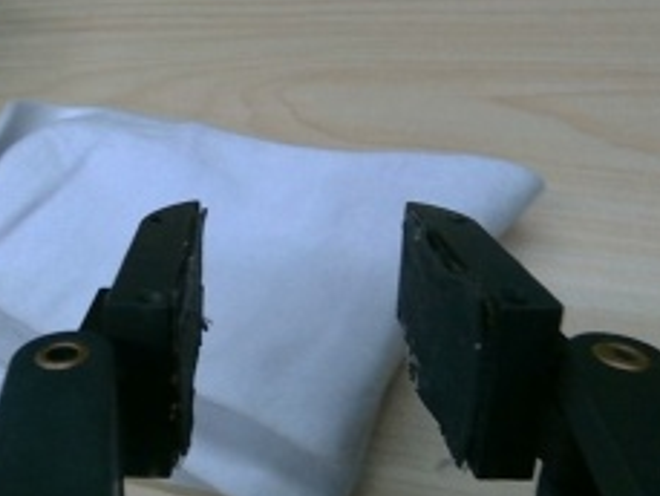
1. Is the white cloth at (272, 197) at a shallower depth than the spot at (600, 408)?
no
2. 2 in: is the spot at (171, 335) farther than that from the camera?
yes
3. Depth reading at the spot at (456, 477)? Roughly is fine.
about 6 in
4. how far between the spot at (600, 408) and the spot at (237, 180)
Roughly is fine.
about 6 in
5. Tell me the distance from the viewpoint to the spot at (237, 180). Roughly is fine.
about 8 in
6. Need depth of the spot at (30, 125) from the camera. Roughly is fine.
about 9 in
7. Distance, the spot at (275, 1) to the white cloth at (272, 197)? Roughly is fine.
about 4 in
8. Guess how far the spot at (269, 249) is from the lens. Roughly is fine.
about 7 in
